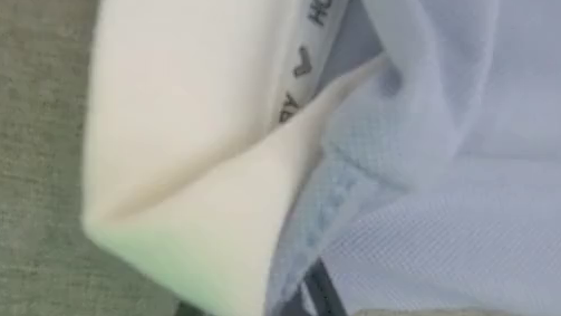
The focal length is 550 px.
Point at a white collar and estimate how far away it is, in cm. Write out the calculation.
Pixel: (189, 107)
Edges: (91, 57), (328, 112)
Size in the image = sqrt((328 - 91)^2 + (112 - 57)^2) = 243 px
Actual size: about 4.2 cm
Distance = focal length * actual size / size in the image = 550 * 4.2 / 243 = 9.5 cm
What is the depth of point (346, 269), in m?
0.113
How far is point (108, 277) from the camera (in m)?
0.110
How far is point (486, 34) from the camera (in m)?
0.099
